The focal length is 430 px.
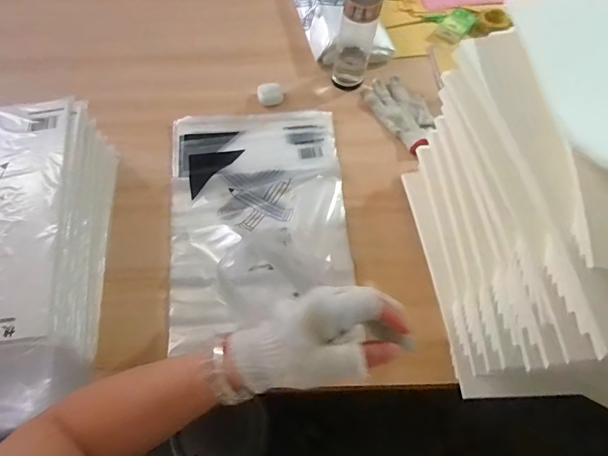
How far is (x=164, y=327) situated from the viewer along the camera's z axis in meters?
0.640

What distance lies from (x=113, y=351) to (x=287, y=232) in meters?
0.310

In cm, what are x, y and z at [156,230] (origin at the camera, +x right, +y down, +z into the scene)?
(-25.2, 0.4, 70.7)

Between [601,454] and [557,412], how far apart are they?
13.9cm

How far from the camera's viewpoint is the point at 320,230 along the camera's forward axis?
0.668m

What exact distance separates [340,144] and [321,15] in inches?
12.27

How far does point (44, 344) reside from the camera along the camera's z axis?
47.4 cm

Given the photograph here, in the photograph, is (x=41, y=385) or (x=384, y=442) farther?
(x=384, y=442)

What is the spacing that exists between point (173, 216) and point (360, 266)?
0.323m

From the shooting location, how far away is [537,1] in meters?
0.532

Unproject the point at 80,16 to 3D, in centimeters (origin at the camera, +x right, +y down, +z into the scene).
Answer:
(-55.8, -52.7, 100.6)

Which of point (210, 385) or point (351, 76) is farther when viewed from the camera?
point (351, 76)

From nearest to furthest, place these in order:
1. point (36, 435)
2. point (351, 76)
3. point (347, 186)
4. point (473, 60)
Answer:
point (36, 435) → point (473, 60) → point (347, 186) → point (351, 76)

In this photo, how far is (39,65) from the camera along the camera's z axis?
993 mm

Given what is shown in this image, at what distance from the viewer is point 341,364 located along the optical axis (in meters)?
0.320

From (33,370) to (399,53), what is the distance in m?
0.883

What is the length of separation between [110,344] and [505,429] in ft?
4.206

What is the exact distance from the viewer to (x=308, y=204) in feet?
2.293

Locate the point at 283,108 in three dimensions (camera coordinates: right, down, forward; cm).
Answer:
(-4.4, -24.0, 85.8)

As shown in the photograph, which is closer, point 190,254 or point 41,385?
point 41,385

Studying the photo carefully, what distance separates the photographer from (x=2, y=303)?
0.485 metres

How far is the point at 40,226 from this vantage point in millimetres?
538

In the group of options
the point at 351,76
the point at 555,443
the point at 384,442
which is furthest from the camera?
the point at 555,443
